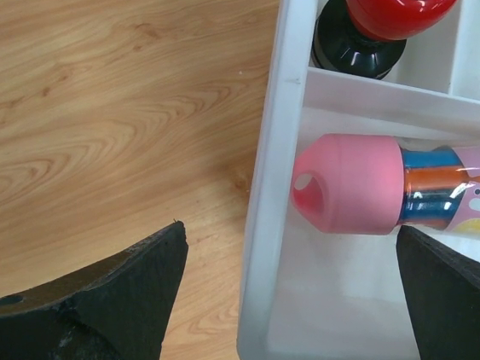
Poking the red-capped bottle located at (382,10) so it moves away from the image's vertical centre line: left or right side? Answer: left
If the camera pans right, does the pink cap located at (349,201) leave the frame earlier or later than whatever is at the centre right now? Answer: later
Does the right half of the photo contain less or more of the pink cap located at (349,201) than the left half? Answer: more
